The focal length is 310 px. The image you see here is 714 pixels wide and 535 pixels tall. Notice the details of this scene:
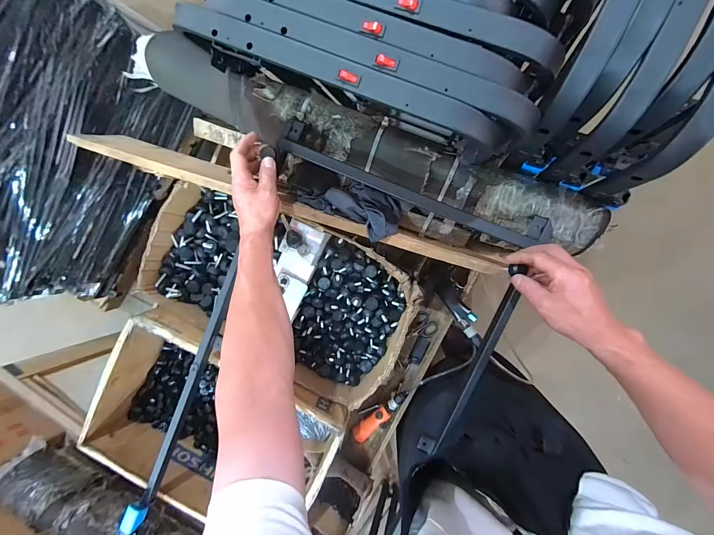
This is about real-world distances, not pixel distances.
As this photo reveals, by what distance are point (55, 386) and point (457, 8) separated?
58.73 inches

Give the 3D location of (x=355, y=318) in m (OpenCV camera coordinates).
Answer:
(-0.003, 0.119, 0.717)

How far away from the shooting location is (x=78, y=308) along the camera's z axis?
150.2cm

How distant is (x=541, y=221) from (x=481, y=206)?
9.6 cm

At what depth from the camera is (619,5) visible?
0.32 meters

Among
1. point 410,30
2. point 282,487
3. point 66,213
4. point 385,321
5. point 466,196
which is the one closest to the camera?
point 282,487

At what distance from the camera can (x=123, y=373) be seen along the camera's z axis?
72.2 cm

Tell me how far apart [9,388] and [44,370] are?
0.364 ft

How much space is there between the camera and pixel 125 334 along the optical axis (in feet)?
2.19

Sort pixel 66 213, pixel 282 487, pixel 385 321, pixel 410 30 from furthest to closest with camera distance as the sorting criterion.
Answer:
pixel 66 213 → pixel 385 321 → pixel 410 30 → pixel 282 487

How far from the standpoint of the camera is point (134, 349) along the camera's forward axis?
2.353 ft

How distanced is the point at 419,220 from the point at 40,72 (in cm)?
105.9

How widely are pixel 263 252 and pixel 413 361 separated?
504mm

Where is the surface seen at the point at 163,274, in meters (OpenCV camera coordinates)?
(-0.461, 0.016, 0.734)

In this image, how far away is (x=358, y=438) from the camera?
796mm

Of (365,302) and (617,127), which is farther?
(365,302)

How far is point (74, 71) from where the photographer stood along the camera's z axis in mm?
866

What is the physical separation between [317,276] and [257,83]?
15.95 inches

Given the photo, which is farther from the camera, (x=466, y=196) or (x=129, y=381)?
(x=129, y=381)

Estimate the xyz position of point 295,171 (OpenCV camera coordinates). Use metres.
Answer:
(-0.121, -0.189, 0.605)

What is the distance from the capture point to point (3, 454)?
0.81 metres

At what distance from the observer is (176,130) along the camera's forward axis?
124.6 centimetres

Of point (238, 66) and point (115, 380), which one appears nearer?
point (238, 66)
